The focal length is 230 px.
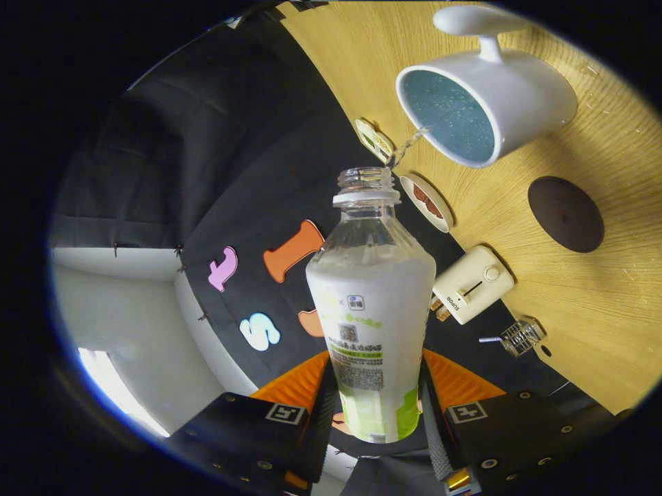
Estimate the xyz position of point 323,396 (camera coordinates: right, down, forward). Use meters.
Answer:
(-0.008, 0.082, 0.088)

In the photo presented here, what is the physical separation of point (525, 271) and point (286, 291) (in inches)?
32.17

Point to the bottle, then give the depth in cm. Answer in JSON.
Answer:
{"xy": [373, 304], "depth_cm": 8.2}

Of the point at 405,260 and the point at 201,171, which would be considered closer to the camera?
the point at 405,260

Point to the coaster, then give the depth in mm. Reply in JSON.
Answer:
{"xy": [566, 213], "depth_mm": 109}

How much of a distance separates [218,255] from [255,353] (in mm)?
613

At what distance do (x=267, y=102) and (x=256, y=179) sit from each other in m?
0.49

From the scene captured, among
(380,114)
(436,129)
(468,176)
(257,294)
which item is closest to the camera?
(436,129)

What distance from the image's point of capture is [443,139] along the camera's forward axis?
10.1cm

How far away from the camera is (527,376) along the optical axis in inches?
17.72

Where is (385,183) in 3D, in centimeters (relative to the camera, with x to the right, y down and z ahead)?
(2.4, -3.4, 9.7)

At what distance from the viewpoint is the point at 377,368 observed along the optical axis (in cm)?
8.9

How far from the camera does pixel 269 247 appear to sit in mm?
963

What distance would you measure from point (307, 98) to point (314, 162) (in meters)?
0.45

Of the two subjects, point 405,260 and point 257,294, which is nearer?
point 405,260

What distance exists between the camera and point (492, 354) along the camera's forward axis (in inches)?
21.13

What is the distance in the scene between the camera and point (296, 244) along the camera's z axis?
0.90 metres

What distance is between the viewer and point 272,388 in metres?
0.09

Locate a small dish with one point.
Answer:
(428, 201)

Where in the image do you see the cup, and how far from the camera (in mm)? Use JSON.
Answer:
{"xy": [489, 103], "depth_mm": 48}

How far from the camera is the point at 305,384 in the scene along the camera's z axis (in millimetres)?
96
